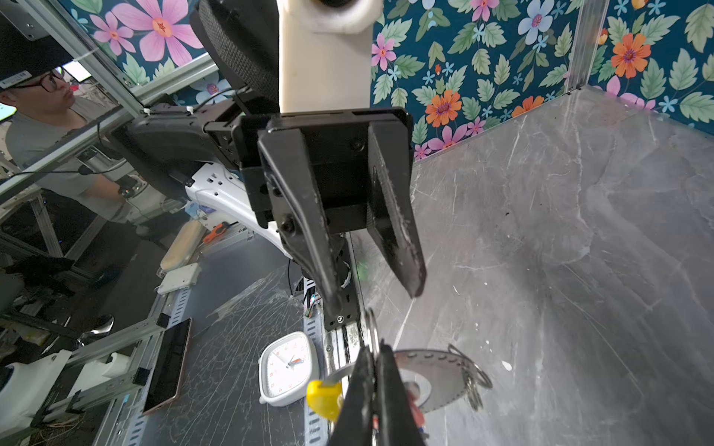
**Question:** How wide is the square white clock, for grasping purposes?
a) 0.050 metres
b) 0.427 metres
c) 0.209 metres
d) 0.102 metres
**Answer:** d

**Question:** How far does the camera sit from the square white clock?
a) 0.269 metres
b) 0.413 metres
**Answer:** b

